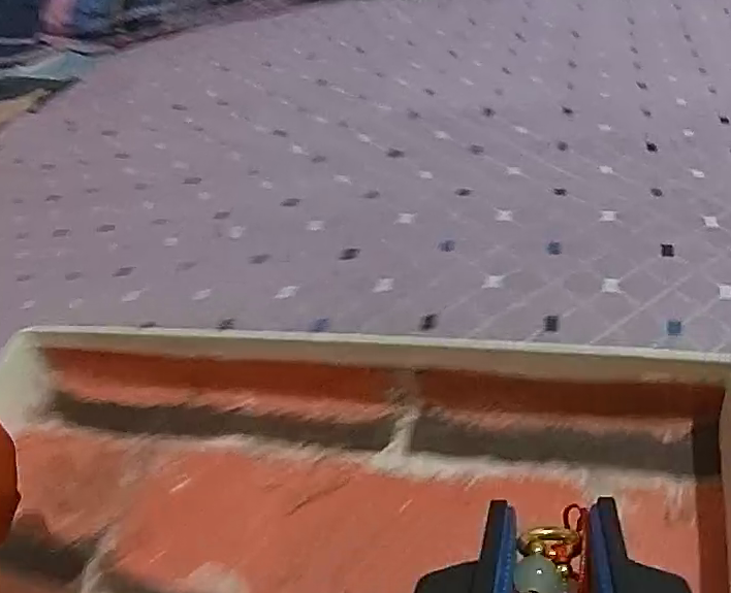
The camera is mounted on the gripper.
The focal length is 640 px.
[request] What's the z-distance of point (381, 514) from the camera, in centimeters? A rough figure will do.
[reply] About 21 cm.
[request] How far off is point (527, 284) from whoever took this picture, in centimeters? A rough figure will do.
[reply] Approximately 28 cm.
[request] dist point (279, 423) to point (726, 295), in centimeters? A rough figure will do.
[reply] That's roughly 20 cm.
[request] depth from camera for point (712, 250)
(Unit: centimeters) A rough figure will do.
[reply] About 27 cm from the camera.
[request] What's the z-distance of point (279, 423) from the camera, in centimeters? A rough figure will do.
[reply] 26 cm from the camera.
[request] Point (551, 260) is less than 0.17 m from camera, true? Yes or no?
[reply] no
